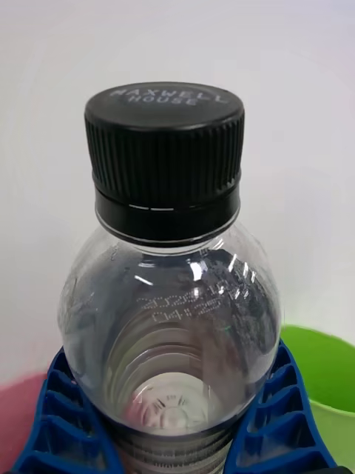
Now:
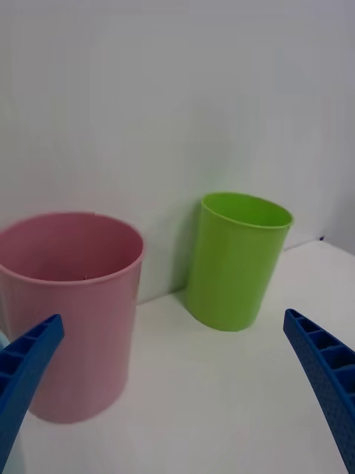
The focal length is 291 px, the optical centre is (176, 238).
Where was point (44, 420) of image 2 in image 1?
out of view
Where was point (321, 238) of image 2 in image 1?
out of view
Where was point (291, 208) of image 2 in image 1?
out of view
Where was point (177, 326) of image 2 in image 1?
out of view
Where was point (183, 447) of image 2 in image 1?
out of view
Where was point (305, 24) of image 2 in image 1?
out of view
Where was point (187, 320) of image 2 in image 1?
out of view
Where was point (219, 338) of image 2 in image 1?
out of view
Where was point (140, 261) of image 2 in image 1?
out of view
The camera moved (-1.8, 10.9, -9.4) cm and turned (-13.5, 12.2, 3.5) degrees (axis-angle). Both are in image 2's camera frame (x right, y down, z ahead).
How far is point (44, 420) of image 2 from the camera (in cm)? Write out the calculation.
In image 1: out of view, so can't triangulate
Depth by eye ≈ 36.2 cm
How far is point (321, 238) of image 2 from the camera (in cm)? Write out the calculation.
In image 1: out of view, so can't triangulate
Depth by eye ≈ 99.4 cm
